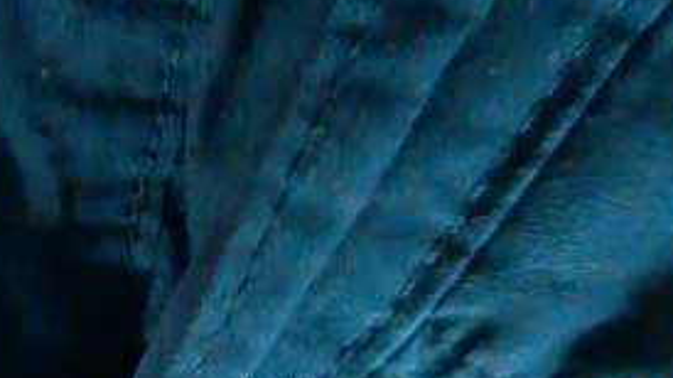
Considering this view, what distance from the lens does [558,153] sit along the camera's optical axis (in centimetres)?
12.2

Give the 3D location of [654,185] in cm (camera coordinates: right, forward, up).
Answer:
(4.5, 12.9, 0.0)

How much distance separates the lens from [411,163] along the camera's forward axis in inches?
4.56

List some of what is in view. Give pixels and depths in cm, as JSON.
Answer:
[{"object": "navy fabric", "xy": [406, 192], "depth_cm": 11.7}]

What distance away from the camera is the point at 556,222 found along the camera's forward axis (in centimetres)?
12.5

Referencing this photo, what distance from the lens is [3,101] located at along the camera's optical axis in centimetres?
8.8

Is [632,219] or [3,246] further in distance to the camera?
[632,219]

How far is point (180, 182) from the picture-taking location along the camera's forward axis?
97 mm

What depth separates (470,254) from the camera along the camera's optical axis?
0.398 feet

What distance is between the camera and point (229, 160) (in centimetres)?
9.8

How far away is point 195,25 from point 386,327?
55mm

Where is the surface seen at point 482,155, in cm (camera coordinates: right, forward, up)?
(2.0, 11.9, 0.4)

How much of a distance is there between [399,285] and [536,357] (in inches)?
1.11

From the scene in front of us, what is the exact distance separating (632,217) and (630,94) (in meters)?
0.019

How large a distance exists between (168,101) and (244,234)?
2.0cm

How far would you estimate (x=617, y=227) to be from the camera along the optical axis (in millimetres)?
130

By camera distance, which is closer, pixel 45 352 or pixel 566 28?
pixel 45 352
